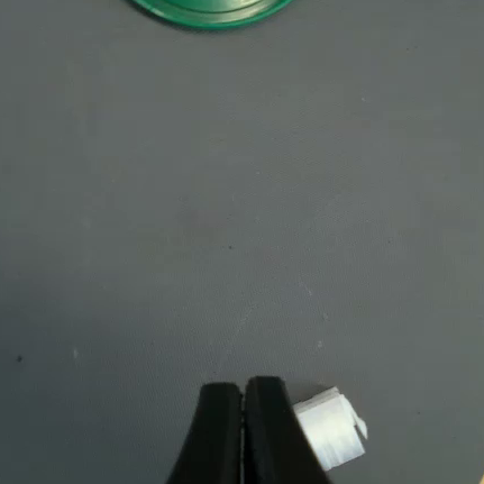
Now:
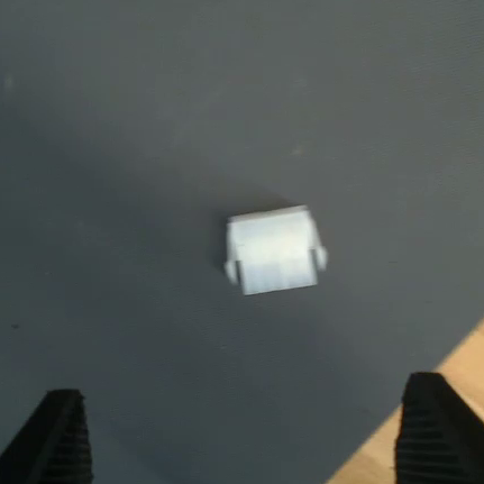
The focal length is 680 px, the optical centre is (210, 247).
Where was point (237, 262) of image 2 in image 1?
hidden
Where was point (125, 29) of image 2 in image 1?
[154, 292]
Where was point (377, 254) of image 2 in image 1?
[397, 407]
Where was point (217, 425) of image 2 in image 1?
out of view
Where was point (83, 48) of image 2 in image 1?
[125, 315]
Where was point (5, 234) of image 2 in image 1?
[93, 482]
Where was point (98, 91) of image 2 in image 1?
[144, 344]
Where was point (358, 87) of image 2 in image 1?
[343, 284]
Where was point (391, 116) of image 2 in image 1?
[374, 298]
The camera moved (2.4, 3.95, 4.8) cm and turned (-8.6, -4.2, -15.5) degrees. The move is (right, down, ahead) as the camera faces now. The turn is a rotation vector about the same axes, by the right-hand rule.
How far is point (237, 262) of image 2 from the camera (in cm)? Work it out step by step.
In image 1: hidden, so can't triangulate
Estimated depth: about 20.9 cm
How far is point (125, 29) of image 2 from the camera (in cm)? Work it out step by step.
In image 1: (154, 292)
Lens distortion: small
With the camera's turn undone = (154, 292) rotated by (8.6, 4.2, 15.5) degrees = (207, 181)
Shift in y = 181 - 29 = 152 px
Pixels from centre = 181 - 247 = -66 px
Depth = (focal length * move down - pixels from centre * move ahead) / shift = (680 * 3.95 - (-66) * 4.8) / 152 = (2686 - (-316.8)) / 152 = 3002.8 / 152 = 19.8 cm
